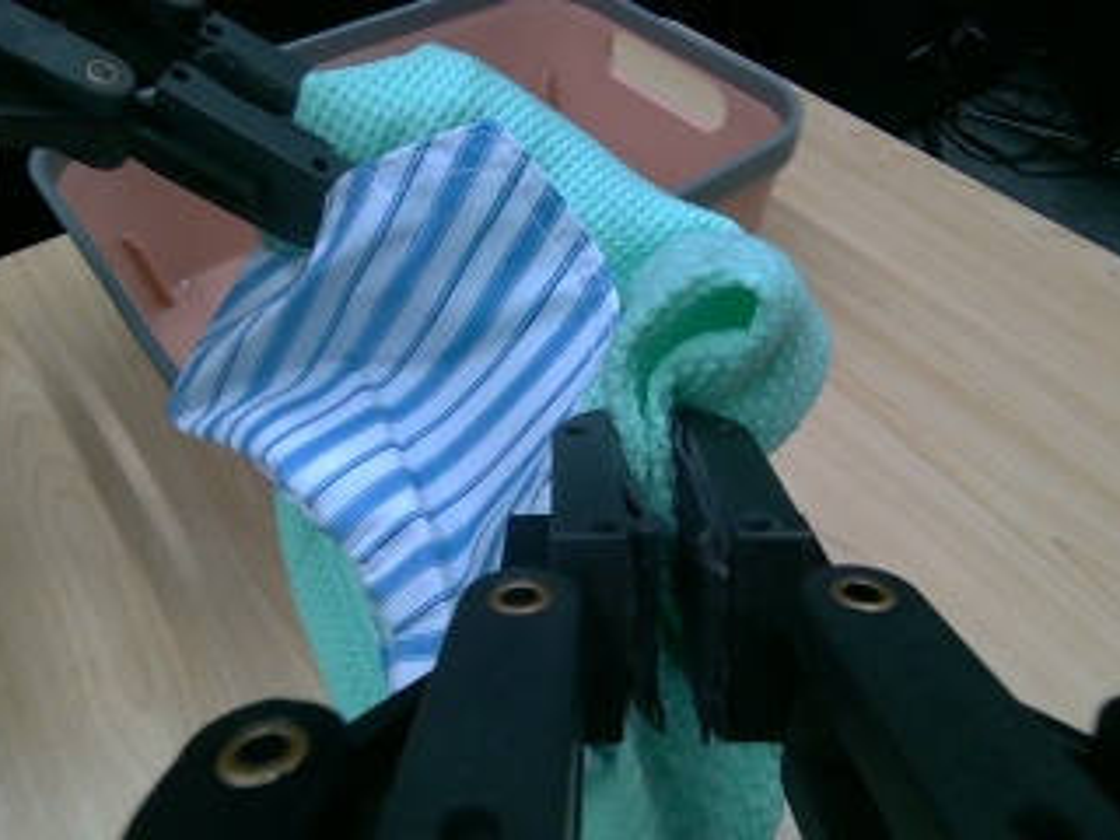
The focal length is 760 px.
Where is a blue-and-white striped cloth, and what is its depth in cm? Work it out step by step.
Position in the image: (397, 358)
Edges: (296, 497), (594, 248)
Apparent size = sqrt((594 - 296)^2 + (497 - 248)^2) = 388 px
True size ≈ 6.6 cm
Distance = focal length * true size / apparent size = 760 * 6.6 / 388 = 12.9 cm
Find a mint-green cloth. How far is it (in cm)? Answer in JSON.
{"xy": [722, 341], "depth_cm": 9.8}
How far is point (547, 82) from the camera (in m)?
0.43
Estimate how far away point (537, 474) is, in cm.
12.0
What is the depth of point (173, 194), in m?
0.34
